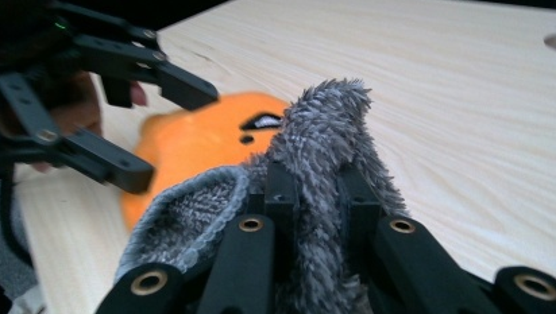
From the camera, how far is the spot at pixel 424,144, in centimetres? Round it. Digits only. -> 24
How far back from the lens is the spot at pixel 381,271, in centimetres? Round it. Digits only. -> 7
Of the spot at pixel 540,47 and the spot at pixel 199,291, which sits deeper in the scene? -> spot at pixel 540,47
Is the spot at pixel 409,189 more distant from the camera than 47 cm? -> no
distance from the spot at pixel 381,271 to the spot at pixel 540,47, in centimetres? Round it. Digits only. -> 39
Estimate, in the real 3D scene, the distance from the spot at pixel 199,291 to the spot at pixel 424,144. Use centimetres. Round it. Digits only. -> 23
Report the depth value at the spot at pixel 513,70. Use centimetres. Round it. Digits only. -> 30
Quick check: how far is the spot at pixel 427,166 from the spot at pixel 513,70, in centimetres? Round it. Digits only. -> 17
